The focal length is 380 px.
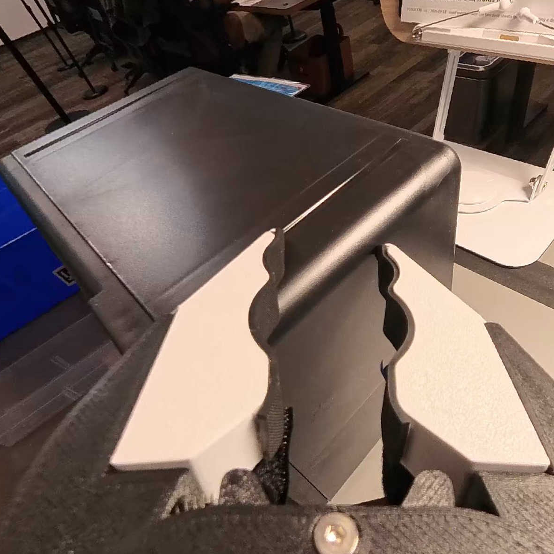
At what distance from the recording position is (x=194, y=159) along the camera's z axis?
22.1cm

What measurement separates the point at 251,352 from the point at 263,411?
1.6 centimetres

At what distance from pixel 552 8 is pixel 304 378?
1.247ft

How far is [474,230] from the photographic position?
1.282 feet

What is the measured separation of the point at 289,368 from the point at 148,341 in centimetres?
6.9

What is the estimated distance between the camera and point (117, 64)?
439.0cm

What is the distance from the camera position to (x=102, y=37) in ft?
12.62

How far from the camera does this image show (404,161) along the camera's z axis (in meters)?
0.17

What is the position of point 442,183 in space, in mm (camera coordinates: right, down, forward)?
(77, -42, 162)

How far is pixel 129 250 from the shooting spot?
182mm

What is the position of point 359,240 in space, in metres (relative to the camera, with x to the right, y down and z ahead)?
(0.034, -0.014, 0.145)

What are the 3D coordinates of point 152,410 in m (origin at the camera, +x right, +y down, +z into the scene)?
(-0.022, 0.025, 0.075)

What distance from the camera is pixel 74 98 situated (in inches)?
158.97

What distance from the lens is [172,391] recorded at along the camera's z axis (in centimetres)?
7.9

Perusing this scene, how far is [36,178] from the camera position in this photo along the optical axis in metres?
0.26
